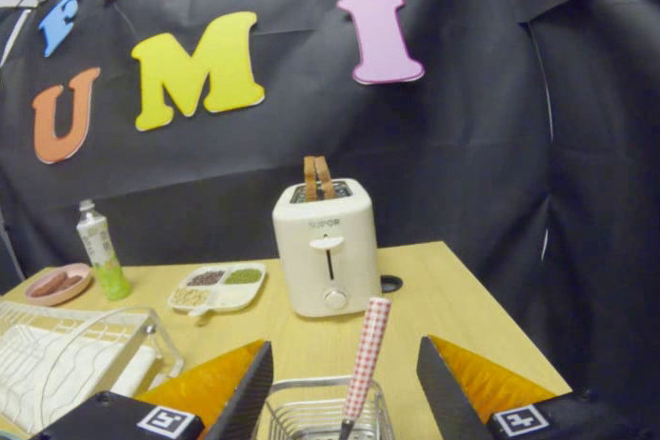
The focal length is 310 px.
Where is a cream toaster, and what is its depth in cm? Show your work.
Position in the image: (324, 226)
Edge pixels: (279, 254), (375, 242)
Span in pixels = √((375 − 279)² + (254 − 242)²) = 97 px
Actual span ≈ 11.5 cm
Distance from the camera = focal length × actual span / span in pixels = 310 × 11.5 / 97 = 36.8 cm
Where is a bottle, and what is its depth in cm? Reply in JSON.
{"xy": [91, 229], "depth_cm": 39.1}
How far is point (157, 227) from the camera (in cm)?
66.8
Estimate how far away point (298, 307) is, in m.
0.387
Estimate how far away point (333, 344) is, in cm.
33.6
